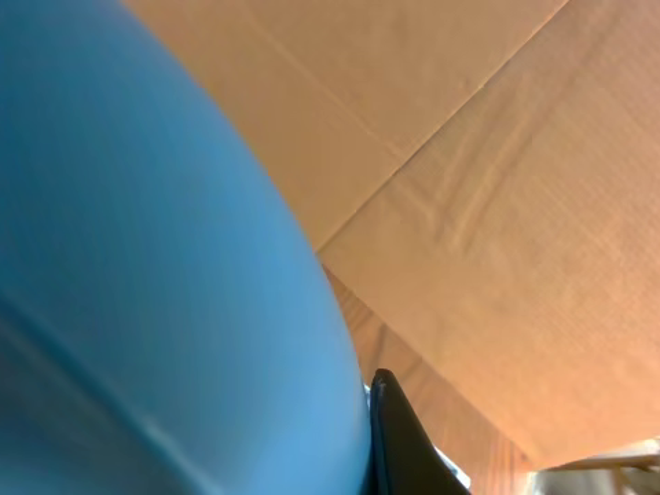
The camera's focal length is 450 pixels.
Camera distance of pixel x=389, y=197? about 45.9 centimetres
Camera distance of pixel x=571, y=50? about 32.5 centimetres
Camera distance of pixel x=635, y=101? about 32.2 centimetres
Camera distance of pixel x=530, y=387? about 50.9 centimetres
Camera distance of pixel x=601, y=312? about 42.3 centimetres
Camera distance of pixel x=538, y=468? about 56.9 centimetres
